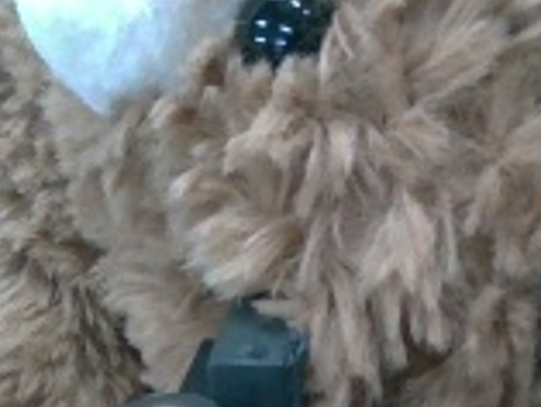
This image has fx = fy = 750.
Q1. Need depth of the spot at (511, 388) from the camera.
A1. ~7.5 centimeters

Q2. Need depth of the spot at (394, 15) from the camera.
A2. ~7.4 centimeters

Q3. Need depth of the spot at (115, 281) from the camera.
A3. ~9.6 centimeters

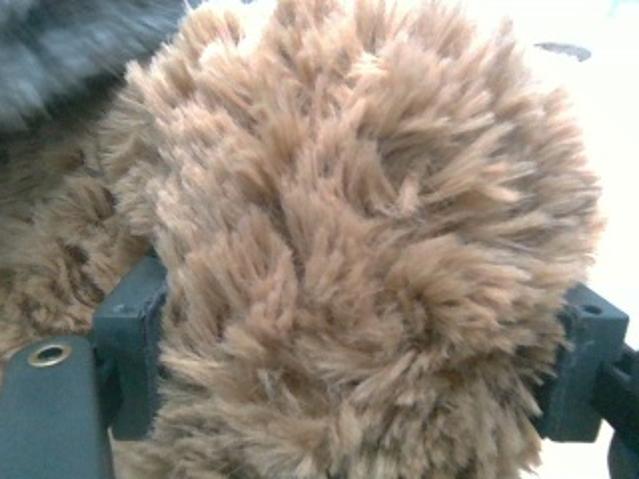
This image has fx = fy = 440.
Q4. Need depth of the spot at (566, 264) from the camera.
A4. ~7.1 centimeters

Q5. Need depth of the spot at (554, 172) from the camera.
A5. ~7.1 centimeters

Q6. Need depth of the spot at (192, 388) from the camera.
A6. ~7.4 centimeters

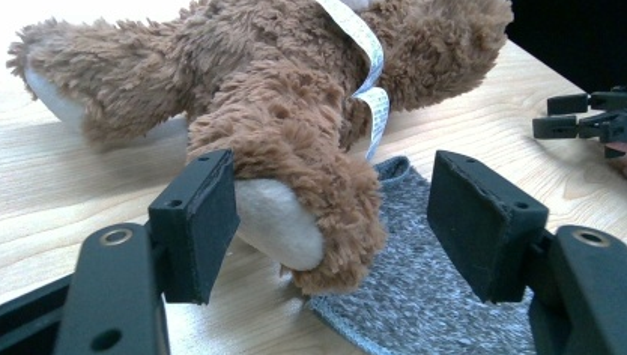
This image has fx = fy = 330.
Q7. Need depth of the spot at (33, 253) from the camera.
A7. ~17.1 centimeters

Q8. Need depth of the spot at (307, 57) from the camera.
A8. ~18.2 centimeters

Q9. Need depth of the spot at (110, 44) from the camera.
A9. ~18.1 centimeters

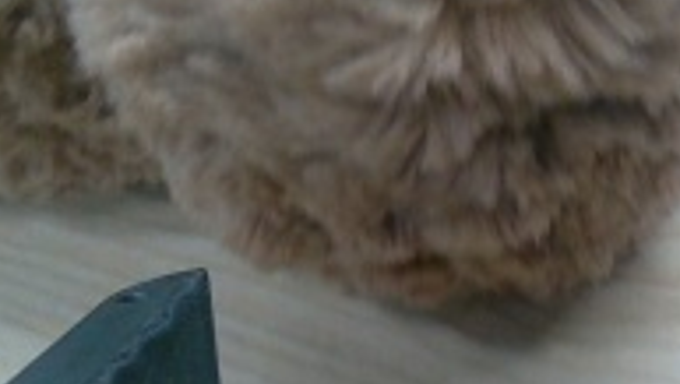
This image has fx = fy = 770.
Q10. Need depth of the spot at (332, 361) from the camera.
A10. ~15.7 centimeters

Q11. Need depth of the spot at (107, 255) from the camera.
A11. ~19.7 centimeters

Q12. Need depth of the spot at (452, 15) from the camera.
A12. ~9.5 centimeters

